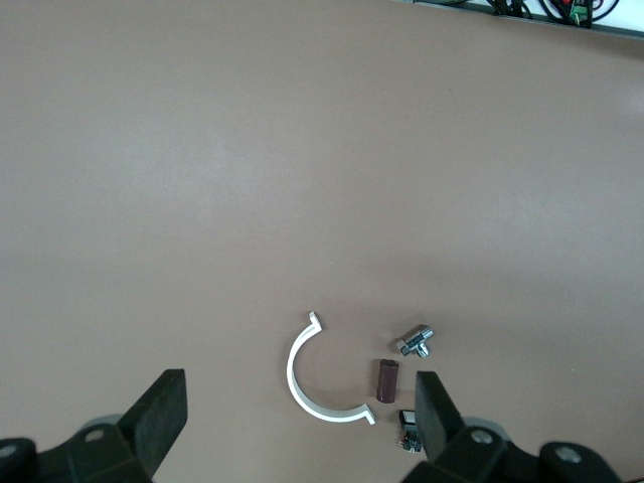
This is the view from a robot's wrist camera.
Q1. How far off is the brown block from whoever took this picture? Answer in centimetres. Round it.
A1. about 61 cm

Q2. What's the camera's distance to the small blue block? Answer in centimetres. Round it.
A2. not in view

